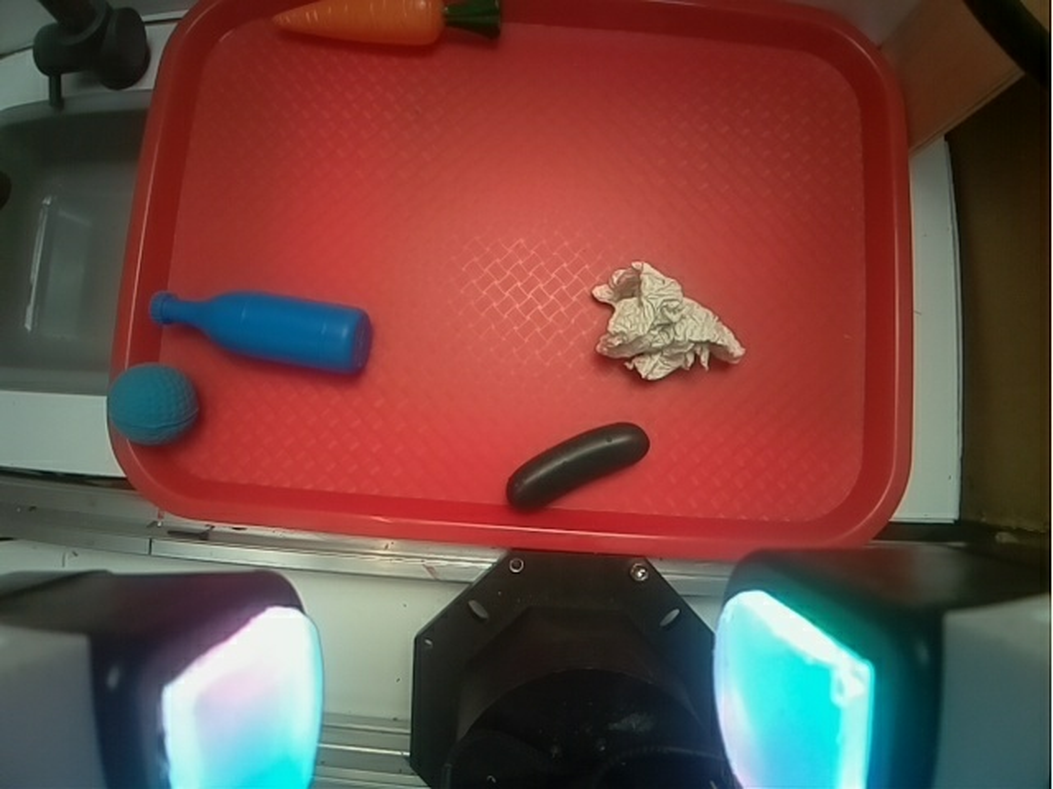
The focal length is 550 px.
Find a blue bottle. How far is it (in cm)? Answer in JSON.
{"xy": [267, 329], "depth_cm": 25.6}
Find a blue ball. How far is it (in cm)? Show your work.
Pixel: (153, 403)
Edge pixels: (153, 364), (153, 446)
Size in the image = 446 − 364 = 82 px
Actual size ≈ 4.1 cm
Distance from the camera = focal length × actual size / size in the image = 550 × 4.1 / 82 = 27.5 cm
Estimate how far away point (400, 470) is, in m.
0.282
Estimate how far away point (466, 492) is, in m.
0.281
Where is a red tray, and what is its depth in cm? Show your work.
Pixel: (496, 512)
Edge pixels: (124, 280), (912, 280)
Size in the image = 912 − 124 = 788 px
Actual size ≈ 41.8 cm
Distance from the camera = focal length × actual size / size in the image = 550 × 41.8 / 788 = 29.2 cm
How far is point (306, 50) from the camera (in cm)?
29.7
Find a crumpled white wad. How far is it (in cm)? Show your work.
Pixel: (667, 322)
Edge pixels: (628, 368), (688, 298)
Size in the image = √((688 − 628)² + (368 − 298)²) = 92 px
Actual size ≈ 4.5 cm
Distance from the camera = focal length × actual size / size in the image = 550 × 4.5 / 92 = 26.9 cm
